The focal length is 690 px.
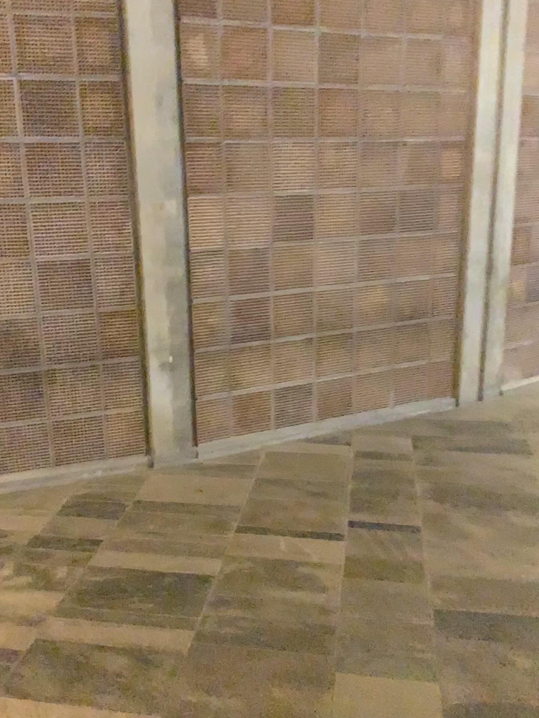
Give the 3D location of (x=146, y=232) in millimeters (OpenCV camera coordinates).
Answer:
(-568, -585, 3176)

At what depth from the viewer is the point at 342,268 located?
3707mm

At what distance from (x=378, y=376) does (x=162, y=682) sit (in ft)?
7.60

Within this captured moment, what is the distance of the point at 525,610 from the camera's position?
2345 millimetres

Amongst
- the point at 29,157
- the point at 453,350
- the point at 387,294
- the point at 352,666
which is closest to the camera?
the point at 352,666

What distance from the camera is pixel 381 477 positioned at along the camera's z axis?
10.9ft

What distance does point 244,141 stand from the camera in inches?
129

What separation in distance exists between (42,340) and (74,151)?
0.86 metres

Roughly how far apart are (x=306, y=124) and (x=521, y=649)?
97.2 inches

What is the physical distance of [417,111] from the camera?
366 cm

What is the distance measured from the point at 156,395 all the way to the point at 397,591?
59.5 inches

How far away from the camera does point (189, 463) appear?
3.51 meters

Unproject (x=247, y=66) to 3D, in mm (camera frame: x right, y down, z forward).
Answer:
(-102, -1377, 3202)

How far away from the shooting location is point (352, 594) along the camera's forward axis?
2440 millimetres

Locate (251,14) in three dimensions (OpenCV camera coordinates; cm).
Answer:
(-9, -160, 314)

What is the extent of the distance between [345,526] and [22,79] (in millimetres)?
2299

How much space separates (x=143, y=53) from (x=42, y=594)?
2237 millimetres

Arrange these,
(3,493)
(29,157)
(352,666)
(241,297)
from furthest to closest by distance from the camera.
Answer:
(241,297) > (3,493) > (29,157) > (352,666)

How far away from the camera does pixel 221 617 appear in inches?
91.5

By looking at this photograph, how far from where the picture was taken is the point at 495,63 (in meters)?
3.80

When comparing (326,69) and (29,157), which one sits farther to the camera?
(326,69)

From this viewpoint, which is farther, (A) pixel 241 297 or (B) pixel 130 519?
(A) pixel 241 297

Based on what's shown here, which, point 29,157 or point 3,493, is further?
point 3,493
